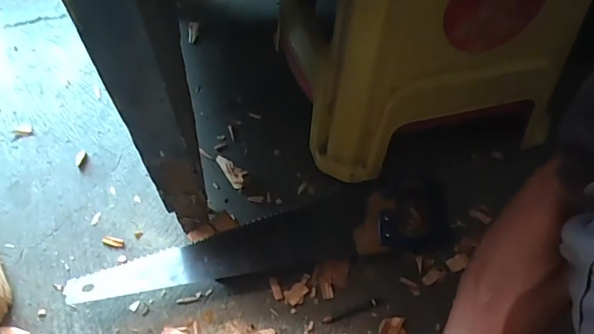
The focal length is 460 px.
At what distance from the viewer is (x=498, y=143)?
669mm

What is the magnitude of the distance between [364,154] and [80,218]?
400 millimetres

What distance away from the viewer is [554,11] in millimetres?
528

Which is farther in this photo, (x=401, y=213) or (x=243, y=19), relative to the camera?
(x=243, y=19)

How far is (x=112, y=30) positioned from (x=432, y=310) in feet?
1.548

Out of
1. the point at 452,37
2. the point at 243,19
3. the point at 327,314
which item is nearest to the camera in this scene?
the point at 452,37

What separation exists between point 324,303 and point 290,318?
0.046 meters

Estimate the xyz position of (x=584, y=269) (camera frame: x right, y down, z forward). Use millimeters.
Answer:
(150, 54, 237)

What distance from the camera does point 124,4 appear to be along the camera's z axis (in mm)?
345

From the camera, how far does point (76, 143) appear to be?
700 mm

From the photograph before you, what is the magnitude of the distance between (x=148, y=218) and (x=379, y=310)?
334mm

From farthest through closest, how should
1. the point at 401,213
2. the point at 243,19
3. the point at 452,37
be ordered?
the point at 243,19 → the point at 401,213 → the point at 452,37

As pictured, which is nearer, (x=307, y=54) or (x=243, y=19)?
(x=307, y=54)

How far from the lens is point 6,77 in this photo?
2.509 feet

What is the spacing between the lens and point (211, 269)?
55.7cm

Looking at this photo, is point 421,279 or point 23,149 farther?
point 23,149

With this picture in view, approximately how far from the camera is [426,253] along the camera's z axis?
23.64 inches

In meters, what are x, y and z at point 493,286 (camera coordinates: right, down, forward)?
(0.158, 0.096, 0.366)

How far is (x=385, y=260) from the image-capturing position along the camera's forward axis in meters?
0.597

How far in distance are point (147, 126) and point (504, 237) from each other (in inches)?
13.42

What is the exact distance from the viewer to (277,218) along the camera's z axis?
607mm

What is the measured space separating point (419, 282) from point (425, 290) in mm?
11

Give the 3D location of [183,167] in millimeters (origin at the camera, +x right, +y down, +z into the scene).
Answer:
(-127, 0, 511)
